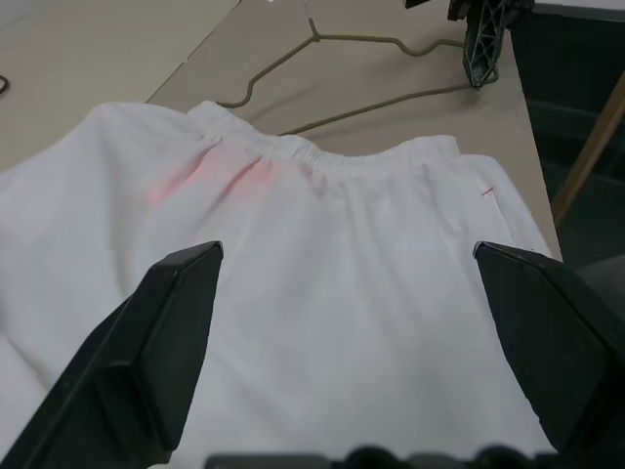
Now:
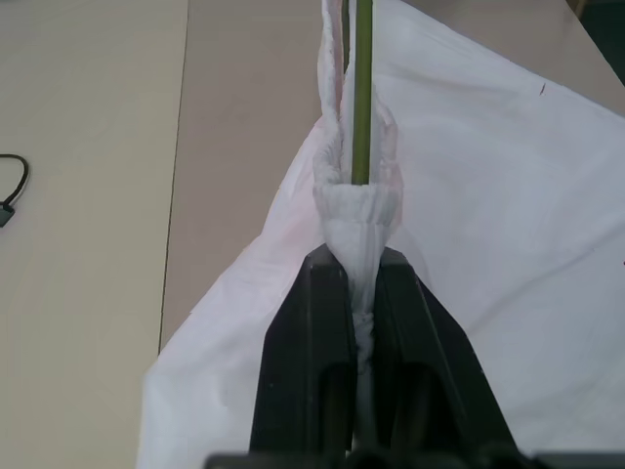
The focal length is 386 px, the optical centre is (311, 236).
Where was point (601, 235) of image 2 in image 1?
[448, 309]
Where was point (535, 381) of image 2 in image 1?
[303, 434]
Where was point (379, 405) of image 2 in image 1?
on the gripper
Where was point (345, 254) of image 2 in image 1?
moved
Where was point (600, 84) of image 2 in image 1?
[515, 180]
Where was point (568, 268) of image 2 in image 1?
[400, 330]
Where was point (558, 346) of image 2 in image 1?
[347, 405]
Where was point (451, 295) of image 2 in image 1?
[270, 315]
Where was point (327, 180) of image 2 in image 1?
moved
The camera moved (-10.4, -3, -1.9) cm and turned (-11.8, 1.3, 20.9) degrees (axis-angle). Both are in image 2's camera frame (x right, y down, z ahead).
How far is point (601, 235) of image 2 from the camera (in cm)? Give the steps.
Match in image 1: (448, 309)
Lens distortion: small
Corrected for the turn = (448, 309) rotated by (11.8, -1.3, -20.9) degrees = (440, 179)
Shift in x = 440 - 601 = -161 px
Pixels from centre = 440 - 311 = 129 px
Depth = (focal length * move right - pixels from centre * move ahead) / shift = (386 * (-10.4) - 129 * (-1.9)) / (-161) = (-4014.4 - (-245.1)) / (-161) = -3769.3 / (-161) = 23.4 cm
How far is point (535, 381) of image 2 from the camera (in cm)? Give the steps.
Match in image 1: (303, 434)
Lens distortion: small
Corrected for the turn = (303, 434) rotated by (11.8, -1.3, -20.9) degrees = (347, 336)
Shift in x = 347 - 535 = -188 px
Pixels from centre = 347 - 311 = 36 px
Depth = (focal length * move right - pixels from centre * move ahead) / shift = (386 * (-10.4) - 36 * (-1.9)) / (-188) = (-4014.4 - (-68.4)) / (-188) = -3946 / (-188) = 21.0 cm
